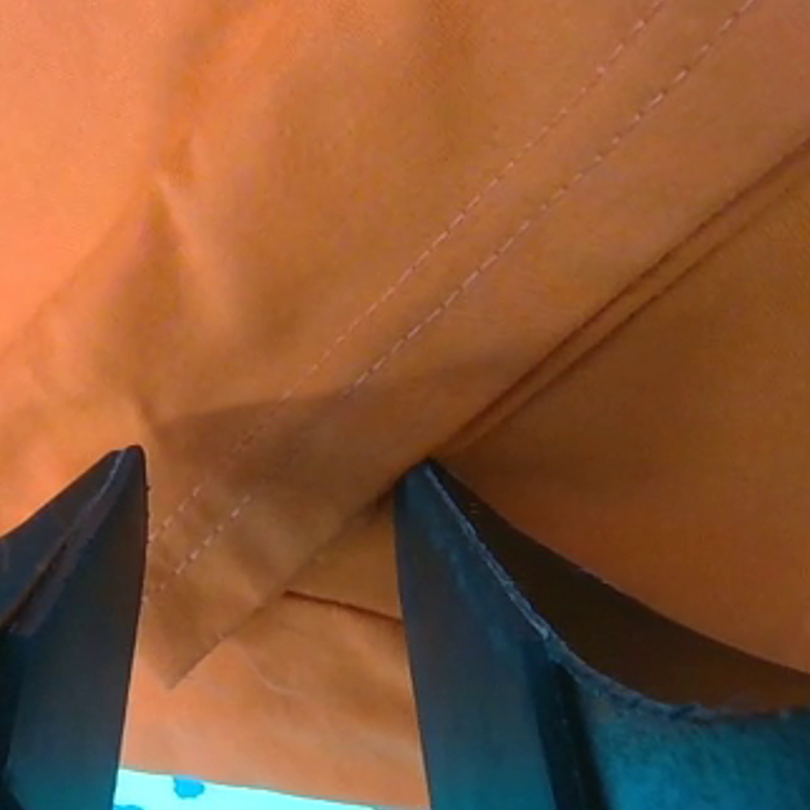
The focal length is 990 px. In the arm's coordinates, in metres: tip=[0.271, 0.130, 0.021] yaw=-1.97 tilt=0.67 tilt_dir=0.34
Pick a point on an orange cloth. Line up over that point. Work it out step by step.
Orange cloth: at (298, 116)
Spot straight below the gripper: (275, 469)
Error right in the image ≈ 0.004 m
Error up in the image ≈ 0.054 m
Image right, in the arm's axes = (cos(yaw), sin(yaw)) = (cos(-1.97), sin(-1.97)) = (-0.389, -0.921)
Image up, in the arm's axes = (-sin(yaw), cos(yaw)) = (0.921, -0.389)
Move = error right * image right + error up * image up = 0.004 * (-0.389, -0.921) + 0.054 * (0.921, -0.389) = (0.048, -0.025) m
Target = tip + move = (0.271, 0.130) + (0.048, -0.025) = (0.319, 0.105) m
Distance to move = sqrt(0.048^2 + (-0.025)^2) = 0.054 m
Already lined up (within 0.02 m)? 0.054 >= 0.02, so no
